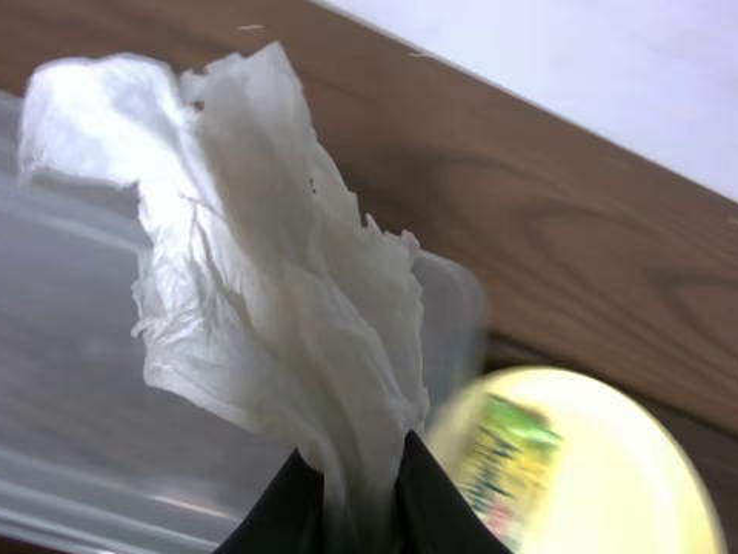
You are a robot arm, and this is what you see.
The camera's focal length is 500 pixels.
What's the 3D distance the surface at column 96, row 208 to the surface at column 695, row 408 in m? Tell me briefly.
~0.395 m
Please give distance of the surface at column 3, row 96 from the surface at column 386, row 39. Give it in m. Tell me briefly.
About 0.258 m.
Give me the range from the camera to the surface at column 386, row 39. Give it in m. Answer in a sentence.
It's roughly 0.377 m from the lens.
For this image, determine the depth of the surface at column 3, row 96. Give it in m. Answer in a sentence.
It's about 0.291 m away.
Which is farther from the spot the photo was taken from, the surface at column 31, row 214 or the surface at column 565, row 43? Answer in a sentence.
The surface at column 565, row 43 is more distant.
